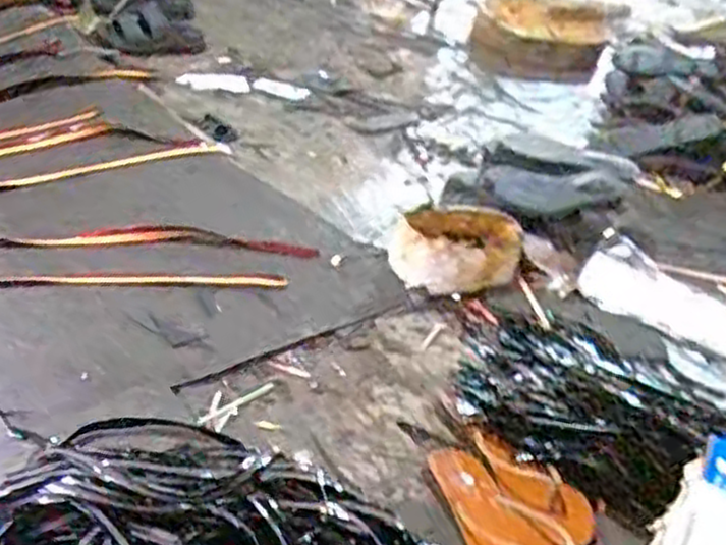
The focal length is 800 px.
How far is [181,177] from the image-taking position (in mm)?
1431

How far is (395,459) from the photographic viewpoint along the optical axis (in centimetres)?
95.8

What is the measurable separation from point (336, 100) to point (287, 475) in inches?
54.03

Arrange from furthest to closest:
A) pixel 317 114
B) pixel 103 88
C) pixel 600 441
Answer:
pixel 317 114 → pixel 103 88 → pixel 600 441

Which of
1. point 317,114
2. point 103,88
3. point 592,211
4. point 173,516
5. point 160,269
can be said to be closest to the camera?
point 173,516

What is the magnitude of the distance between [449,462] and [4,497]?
520 mm

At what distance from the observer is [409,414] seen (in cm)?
103.2

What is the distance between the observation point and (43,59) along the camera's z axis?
5.420 ft

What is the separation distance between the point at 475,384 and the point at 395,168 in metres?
0.650

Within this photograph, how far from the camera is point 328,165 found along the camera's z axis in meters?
1.588

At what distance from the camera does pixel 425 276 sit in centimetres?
125.2

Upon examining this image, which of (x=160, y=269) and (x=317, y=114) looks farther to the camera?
(x=317, y=114)

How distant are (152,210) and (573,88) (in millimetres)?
1260

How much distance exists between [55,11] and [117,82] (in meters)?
0.379

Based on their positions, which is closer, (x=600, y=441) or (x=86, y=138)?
(x=600, y=441)

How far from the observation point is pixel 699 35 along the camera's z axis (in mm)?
2676

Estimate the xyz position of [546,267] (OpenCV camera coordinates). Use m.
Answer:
(0.269, -0.005, 1.301)

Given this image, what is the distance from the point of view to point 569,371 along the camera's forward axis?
1090mm

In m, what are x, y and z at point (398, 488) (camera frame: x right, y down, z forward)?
(0.038, 0.245, 0.919)

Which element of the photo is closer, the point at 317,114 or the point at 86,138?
the point at 86,138

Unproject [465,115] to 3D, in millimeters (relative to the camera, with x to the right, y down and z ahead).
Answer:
(218, -349, 1894)

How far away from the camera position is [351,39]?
2.309 meters

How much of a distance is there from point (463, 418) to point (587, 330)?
287 mm
